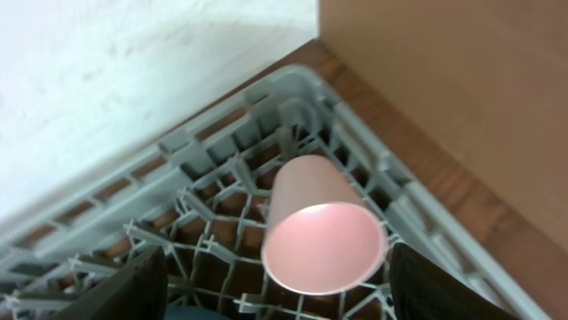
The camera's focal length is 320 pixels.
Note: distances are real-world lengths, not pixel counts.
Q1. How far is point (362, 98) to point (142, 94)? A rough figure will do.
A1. 11 inches

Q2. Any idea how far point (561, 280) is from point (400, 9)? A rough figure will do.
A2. 12 inches

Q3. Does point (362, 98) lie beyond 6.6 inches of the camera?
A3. yes

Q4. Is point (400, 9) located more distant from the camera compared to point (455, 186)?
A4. no

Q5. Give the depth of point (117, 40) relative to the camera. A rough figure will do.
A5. 12 inches

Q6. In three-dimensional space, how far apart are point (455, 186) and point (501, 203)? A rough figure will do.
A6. 2 inches

